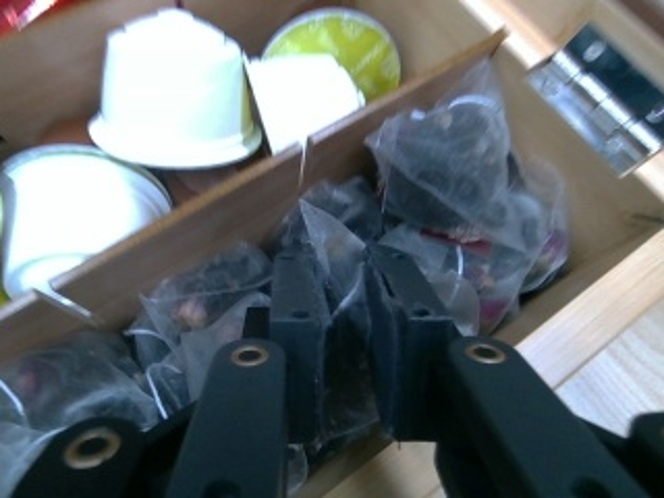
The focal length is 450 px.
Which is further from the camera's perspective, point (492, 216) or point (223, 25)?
point (223, 25)

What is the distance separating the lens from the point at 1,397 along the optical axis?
10.0cm

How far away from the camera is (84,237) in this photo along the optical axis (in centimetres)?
11.3

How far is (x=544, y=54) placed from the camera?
133 mm

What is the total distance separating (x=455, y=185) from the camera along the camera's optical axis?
0.119 meters

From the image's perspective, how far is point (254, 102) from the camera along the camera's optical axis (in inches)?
5.22

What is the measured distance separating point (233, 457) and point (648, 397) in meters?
0.188

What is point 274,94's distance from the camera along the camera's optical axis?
0.423 feet

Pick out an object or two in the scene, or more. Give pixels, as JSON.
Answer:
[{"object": "tea bag", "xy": [333, 258]}]

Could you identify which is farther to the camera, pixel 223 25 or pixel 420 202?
pixel 223 25

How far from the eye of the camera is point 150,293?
0.118 m

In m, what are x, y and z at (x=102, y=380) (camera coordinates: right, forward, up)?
(-0.056, 0.105, -0.032)

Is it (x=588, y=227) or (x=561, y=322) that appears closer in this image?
(x=561, y=322)

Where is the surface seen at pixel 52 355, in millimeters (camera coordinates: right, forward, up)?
(-70, 107, -27)

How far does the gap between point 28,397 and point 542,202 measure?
0.151 meters

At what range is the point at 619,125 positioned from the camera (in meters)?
0.128

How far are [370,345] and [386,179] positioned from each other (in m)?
0.045

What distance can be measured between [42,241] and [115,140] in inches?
1.34
